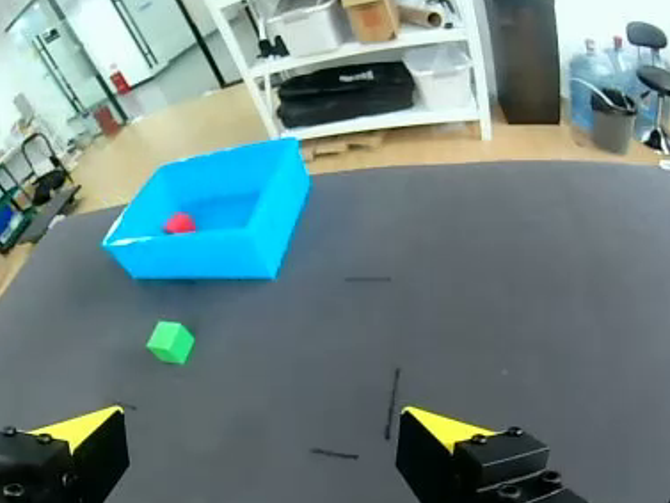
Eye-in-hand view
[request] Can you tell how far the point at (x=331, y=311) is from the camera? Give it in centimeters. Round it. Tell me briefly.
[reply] The point at (x=331, y=311) sits 34 centimeters from the camera.
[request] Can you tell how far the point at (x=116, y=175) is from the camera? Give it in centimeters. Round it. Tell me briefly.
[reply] The point at (x=116, y=175) sits 265 centimeters from the camera.
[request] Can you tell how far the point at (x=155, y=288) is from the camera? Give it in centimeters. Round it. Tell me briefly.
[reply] The point at (x=155, y=288) sits 43 centimeters from the camera.
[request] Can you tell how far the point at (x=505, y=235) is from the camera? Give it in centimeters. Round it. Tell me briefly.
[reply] The point at (x=505, y=235) sits 34 centimeters from the camera.
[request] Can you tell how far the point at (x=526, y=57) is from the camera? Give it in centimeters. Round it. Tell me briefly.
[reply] The point at (x=526, y=57) sits 146 centimeters from the camera.
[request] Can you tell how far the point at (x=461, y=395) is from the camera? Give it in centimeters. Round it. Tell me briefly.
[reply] The point at (x=461, y=395) sits 25 centimeters from the camera.
